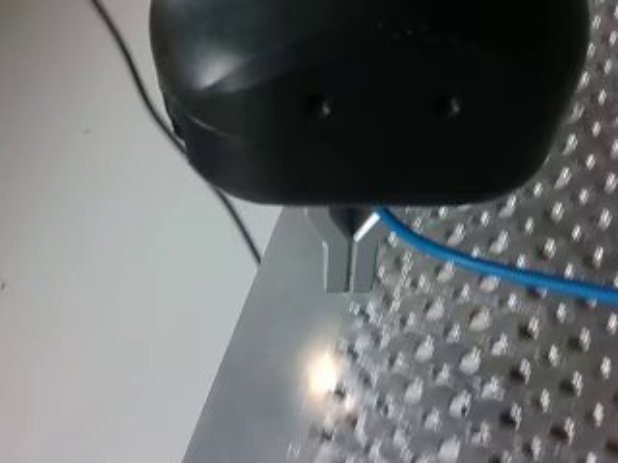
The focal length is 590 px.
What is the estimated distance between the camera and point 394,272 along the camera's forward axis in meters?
0.283

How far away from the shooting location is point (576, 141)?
0.290 m

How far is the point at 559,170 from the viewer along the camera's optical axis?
28.5 centimetres

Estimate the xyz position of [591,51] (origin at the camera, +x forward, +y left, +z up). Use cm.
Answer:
(31.2, -14.8, 9.4)

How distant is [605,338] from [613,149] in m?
0.095

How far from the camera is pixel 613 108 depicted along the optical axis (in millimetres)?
293

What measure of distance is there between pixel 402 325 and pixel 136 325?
1.755 ft

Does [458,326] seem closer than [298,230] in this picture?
Yes

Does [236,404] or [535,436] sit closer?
[535,436]

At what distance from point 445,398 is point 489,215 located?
9.1cm

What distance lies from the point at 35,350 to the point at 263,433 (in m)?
0.593

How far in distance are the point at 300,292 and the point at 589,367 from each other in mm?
133

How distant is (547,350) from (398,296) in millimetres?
68

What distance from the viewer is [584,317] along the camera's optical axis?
251mm

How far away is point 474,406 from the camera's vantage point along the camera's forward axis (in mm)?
246

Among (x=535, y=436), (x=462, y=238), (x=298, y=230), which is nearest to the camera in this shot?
(x=535, y=436)

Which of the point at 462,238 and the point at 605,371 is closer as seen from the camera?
the point at 605,371

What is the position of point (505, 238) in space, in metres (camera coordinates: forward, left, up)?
(0.276, -0.092, -0.003)

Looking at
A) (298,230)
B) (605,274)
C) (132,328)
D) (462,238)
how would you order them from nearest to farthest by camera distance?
(605,274) < (462,238) < (298,230) < (132,328)

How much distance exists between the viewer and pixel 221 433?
269 millimetres

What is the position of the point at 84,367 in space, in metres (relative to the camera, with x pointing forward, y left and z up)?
(0.723, 0.279, -0.169)

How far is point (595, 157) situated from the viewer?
0.284 m

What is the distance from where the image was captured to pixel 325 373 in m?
0.269
